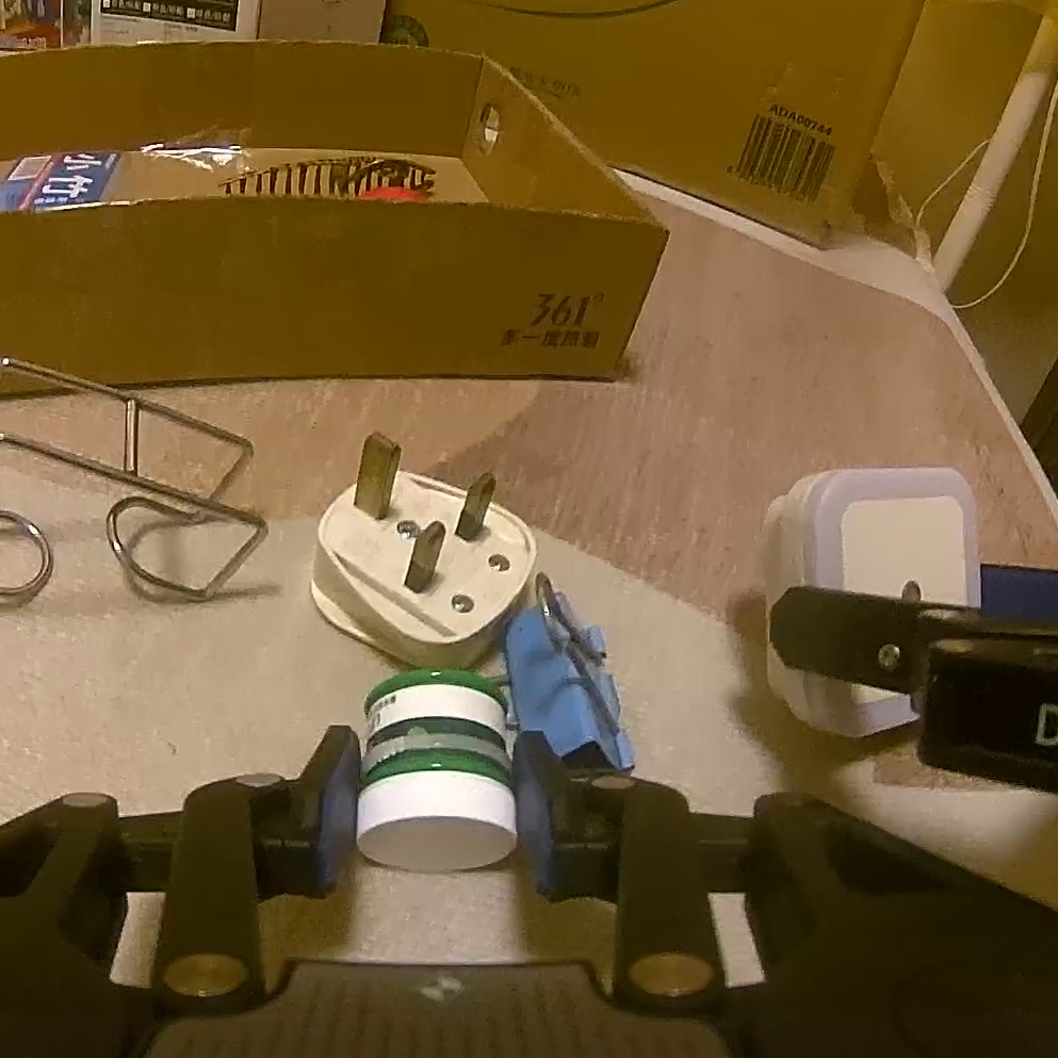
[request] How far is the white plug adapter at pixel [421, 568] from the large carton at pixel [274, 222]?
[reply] 107 mm
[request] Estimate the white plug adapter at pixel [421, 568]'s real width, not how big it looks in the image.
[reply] 51 mm
